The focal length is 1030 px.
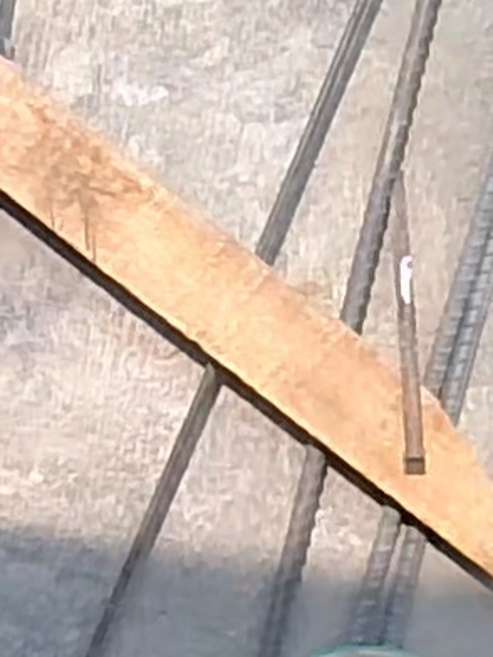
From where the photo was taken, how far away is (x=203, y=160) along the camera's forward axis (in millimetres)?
571

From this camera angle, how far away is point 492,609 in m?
0.590

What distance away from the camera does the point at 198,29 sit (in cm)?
57.1

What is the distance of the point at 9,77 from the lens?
1.684 feet

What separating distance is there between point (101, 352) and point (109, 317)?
0.020 meters

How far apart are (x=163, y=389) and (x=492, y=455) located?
184 mm

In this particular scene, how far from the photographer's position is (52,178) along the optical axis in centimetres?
51.8

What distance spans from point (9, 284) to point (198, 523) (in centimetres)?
17.0

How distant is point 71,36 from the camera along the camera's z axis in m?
0.567

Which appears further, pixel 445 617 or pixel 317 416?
pixel 445 617

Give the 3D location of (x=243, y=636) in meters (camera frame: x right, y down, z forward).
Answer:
(-0.002, 0.166, 0.581)

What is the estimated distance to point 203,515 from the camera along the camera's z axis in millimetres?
581

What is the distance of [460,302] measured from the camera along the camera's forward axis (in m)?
0.569

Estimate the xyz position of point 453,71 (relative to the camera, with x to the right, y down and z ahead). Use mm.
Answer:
(117, -145, 579)

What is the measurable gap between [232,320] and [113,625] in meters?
0.184

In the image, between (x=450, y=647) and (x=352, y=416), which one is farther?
(x=450, y=647)

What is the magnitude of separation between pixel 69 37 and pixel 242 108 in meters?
0.107

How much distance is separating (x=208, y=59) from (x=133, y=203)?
10.8cm

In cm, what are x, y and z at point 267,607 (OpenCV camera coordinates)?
(1.0, 15.0, 57.6)

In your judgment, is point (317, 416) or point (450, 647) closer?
point (317, 416)

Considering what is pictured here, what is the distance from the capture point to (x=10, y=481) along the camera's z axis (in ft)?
1.892
